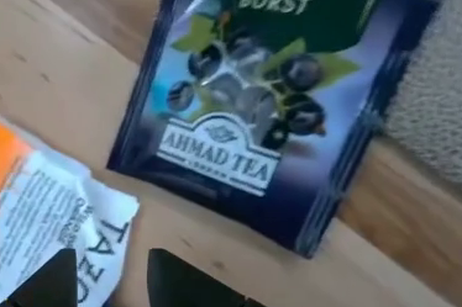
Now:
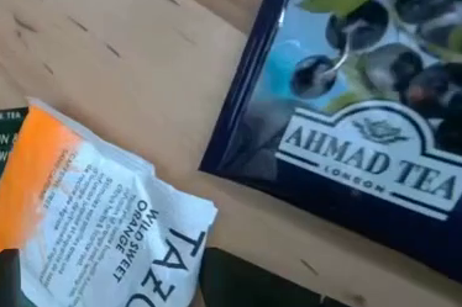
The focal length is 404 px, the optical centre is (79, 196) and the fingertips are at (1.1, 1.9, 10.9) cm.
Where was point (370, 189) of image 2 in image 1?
[217, 175]
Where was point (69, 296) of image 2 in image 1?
[15, 285]
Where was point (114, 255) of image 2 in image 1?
[55, 246]
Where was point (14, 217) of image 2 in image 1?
out of view
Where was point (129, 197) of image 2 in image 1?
[69, 196]
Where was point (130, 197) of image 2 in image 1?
[70, 196]
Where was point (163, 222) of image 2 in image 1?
[96, 215]
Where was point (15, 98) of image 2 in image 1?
out of view
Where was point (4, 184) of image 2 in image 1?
out of view
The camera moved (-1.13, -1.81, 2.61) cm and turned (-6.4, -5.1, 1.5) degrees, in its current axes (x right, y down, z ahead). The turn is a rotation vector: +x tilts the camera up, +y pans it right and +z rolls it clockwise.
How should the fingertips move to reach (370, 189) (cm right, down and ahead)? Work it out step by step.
In image 1: (217, 175)
Lens distortion: small
Without the rotation = (217, 175) rotated by (6.4, 5.1, -1.5) degrees = (259, 123)
Parallax in x = 259 − 370 = -111 px
Pixels from centre = 259 − 79 = 180 px
Depth = (focal length × move right − pixels from centre × move ahead) / parallax = (404 × (-1.13) − 180 × 2.61) / (-111) = (-456.52 − 469.8) / (-111) = -926.32 / (-111) = 8.3 cm
Right of the camera = (x − centre x) × depth / focal length = (370 − 79) × 8.3 / 404 = 6.0 cm
Down from the camera = (y − centre y) × depth / focal length = (189 − 196) × 8.3 / 404 = -0.1 cm
From the fingertips = (right, down, depth) − fingertips = (6.0, -0.1, 8.3) − (1.1, 1.9, 10.9) = (4.9, -2.0, -2.6) cm
Is that point where the fingertips would close? no
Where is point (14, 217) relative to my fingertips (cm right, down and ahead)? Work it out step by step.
In image 1: out of view, so can't triangulate
Depth ≈ 14.5 cm
Right of the camera = (x − centre x) × depth / focal length = (14 − 79) × 14.5 / 404 = -2.3 cm
Down from the camera = (y − centre y) × depth / focal length = (217 − 196) × 14.5 / 404 = 0.8 cm
From the fingertips = (right, down, depth) − fingertips = (-2.3, 0.8, 14.5) − (1.1, 1.9, 10.9) = (-3.4, -1.1, 3.6) cm
Is that point where the fingertips would close? no
